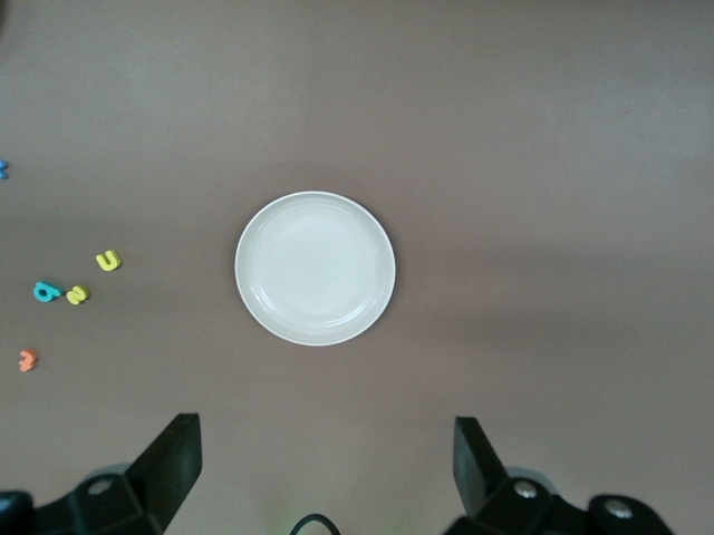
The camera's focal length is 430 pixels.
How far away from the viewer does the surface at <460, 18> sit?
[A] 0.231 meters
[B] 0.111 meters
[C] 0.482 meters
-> C
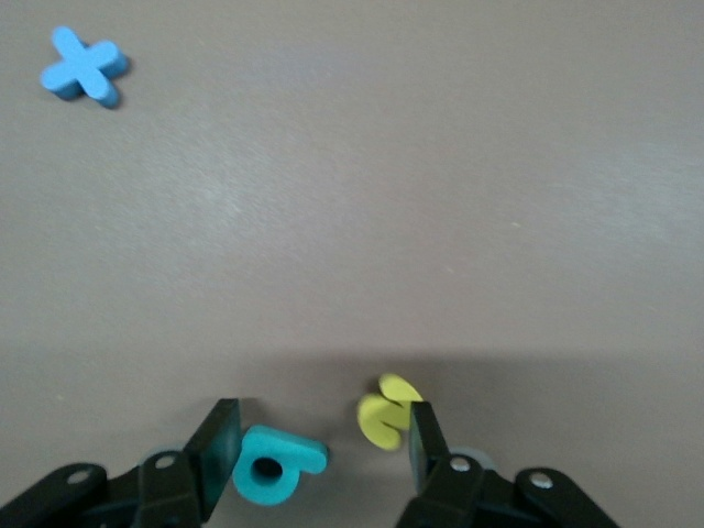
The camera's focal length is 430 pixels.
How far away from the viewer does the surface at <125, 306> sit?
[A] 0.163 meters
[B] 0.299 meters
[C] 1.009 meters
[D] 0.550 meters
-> A
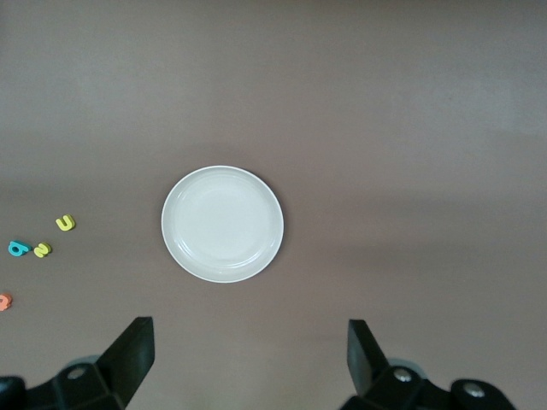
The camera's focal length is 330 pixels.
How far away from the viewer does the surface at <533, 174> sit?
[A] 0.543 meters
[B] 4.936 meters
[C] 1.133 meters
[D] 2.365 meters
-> A
